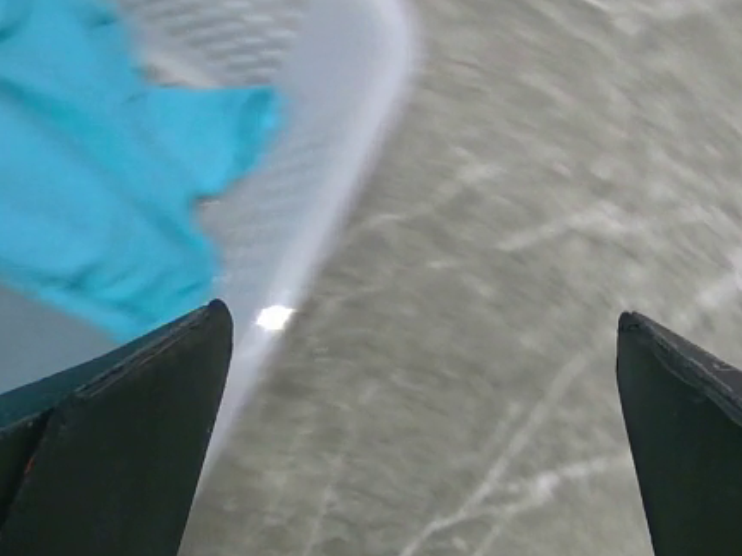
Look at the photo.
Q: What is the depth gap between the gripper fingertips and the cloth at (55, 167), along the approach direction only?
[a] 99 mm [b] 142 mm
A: a
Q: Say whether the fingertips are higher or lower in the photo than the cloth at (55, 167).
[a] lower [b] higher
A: a
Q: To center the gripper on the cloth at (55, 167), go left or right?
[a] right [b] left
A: b
